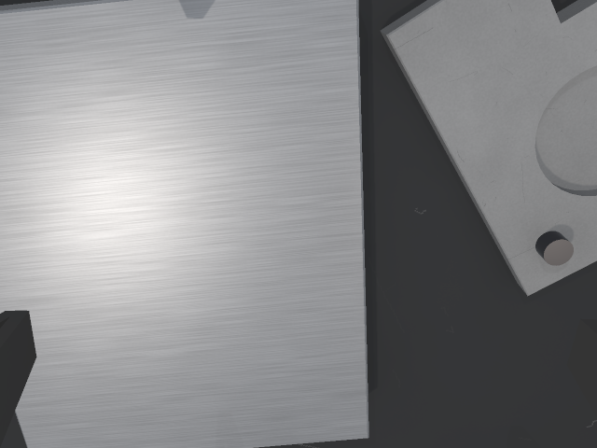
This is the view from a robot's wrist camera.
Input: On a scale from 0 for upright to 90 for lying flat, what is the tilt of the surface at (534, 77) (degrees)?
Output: 90
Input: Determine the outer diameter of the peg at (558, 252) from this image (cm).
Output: 1
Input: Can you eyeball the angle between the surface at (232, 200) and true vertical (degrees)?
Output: 90
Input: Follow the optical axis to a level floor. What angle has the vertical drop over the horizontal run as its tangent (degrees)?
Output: 65
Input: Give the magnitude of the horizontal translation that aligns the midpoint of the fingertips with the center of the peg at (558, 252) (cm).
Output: 11
